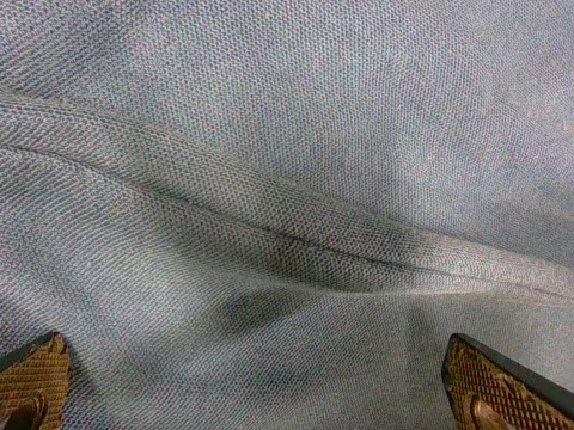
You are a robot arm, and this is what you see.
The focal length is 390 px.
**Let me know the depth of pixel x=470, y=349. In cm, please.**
I'd say 8.8cm.

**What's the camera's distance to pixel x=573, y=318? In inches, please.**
Somewhere near 6.9in.

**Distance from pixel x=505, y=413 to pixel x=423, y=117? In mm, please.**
Straight line: 81mm.

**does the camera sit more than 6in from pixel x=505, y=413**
no

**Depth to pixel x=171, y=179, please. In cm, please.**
About 9.5cm.

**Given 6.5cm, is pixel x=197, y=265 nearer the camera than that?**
no

